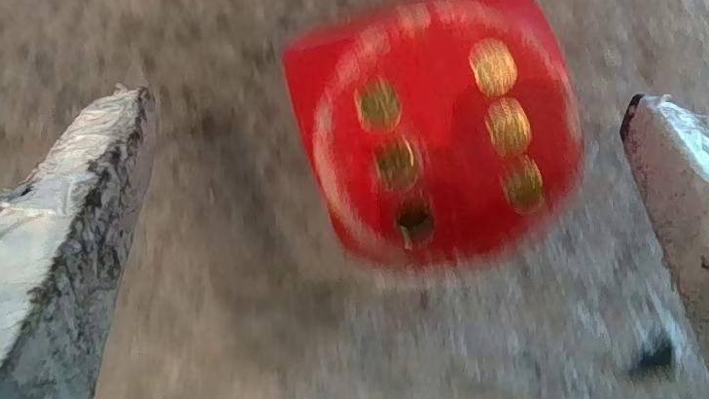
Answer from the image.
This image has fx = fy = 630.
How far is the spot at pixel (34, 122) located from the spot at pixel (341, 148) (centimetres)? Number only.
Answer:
8.8
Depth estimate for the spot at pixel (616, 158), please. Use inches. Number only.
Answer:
7.0
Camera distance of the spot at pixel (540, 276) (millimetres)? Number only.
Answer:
187
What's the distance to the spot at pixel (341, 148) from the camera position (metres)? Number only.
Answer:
0.123
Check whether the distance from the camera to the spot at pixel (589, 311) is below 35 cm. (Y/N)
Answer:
Y.
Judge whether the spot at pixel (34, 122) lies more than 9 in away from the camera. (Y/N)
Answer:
N.
